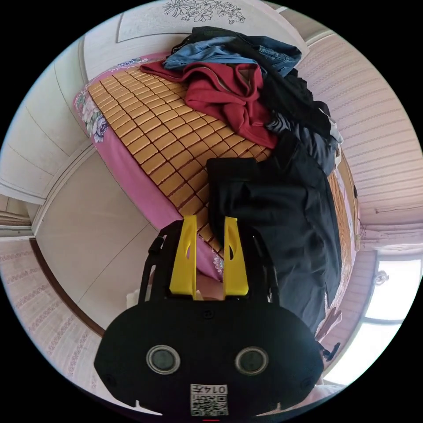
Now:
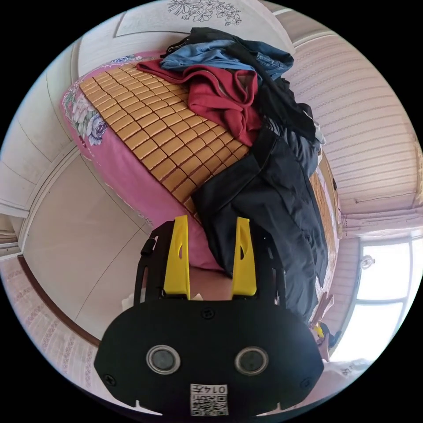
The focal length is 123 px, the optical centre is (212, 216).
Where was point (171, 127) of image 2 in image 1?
[165, 123]
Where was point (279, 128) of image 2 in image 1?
[290, 124]
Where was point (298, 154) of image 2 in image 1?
[313, 152]
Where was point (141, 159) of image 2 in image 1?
[133, 154]
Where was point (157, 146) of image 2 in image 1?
[150, 142]
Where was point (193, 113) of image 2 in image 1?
[190, 109]
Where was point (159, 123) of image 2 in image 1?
[154, 120]
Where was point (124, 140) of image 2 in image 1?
[120, 137]
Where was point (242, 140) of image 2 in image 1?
[243, 134]
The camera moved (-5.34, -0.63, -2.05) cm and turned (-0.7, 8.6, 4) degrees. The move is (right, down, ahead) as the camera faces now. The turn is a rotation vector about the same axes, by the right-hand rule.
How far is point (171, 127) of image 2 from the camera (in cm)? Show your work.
Match in image 1: (165, 123)
Lens distortion: too large to triangulate
Depth ≈ 19.6 cm
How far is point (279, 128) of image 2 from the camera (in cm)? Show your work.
Match in image 1: (290, 124)
Lens distortion: too large to triangulate
Depth ≈ 34.7 cm
